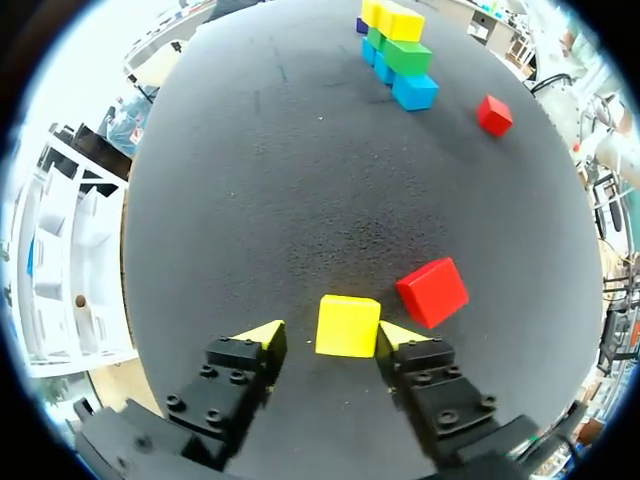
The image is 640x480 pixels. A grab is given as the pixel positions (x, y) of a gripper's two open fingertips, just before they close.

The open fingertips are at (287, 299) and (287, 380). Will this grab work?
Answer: No

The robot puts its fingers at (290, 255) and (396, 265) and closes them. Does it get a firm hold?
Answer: No

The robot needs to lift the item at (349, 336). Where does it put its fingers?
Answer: [[303, 317], [387, 323]]

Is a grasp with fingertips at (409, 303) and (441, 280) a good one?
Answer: No

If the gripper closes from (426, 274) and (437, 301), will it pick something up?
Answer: No

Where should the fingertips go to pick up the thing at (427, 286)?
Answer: [[408, 258], [440, 324]]

